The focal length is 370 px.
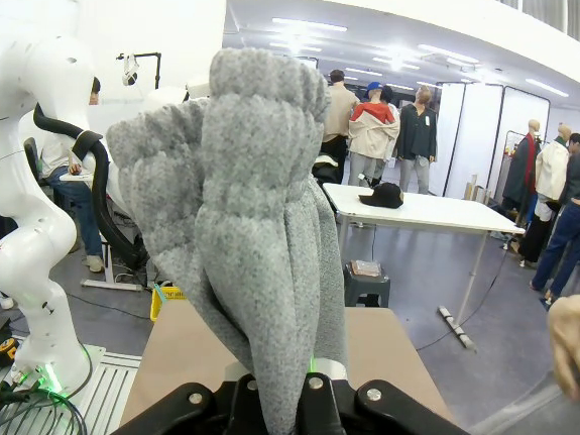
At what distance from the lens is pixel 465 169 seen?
5.33 m

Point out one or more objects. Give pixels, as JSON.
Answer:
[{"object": "thick bunched waistband", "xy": [256, 217]}]

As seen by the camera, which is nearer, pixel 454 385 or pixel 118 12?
pixel 454 385

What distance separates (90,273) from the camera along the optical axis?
2535 mm

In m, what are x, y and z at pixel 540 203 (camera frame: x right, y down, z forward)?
(2.639, -0.187, 3.249)

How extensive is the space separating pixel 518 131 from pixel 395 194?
4.16 meters

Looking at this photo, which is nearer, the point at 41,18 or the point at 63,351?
the point at 63,351

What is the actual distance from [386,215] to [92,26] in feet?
12.07

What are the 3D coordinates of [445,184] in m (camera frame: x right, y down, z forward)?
(2.640, -0.591, 5.861)

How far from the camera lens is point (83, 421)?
0.60m

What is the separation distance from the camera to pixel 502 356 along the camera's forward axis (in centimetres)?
199.7

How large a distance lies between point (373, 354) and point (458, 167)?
5537 millimetres

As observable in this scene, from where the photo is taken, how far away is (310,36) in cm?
554.2

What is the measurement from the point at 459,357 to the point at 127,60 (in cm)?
292.8

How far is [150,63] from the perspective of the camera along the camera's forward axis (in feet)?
7.75

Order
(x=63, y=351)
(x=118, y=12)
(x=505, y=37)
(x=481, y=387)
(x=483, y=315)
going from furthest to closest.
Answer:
(x=505, y=37) > (x=118, y=12) > (x=483, y=315) > (x=481, y=387) > (x=63, y=351)

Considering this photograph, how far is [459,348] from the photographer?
6.894 ft

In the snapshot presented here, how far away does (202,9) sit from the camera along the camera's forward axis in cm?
341.4
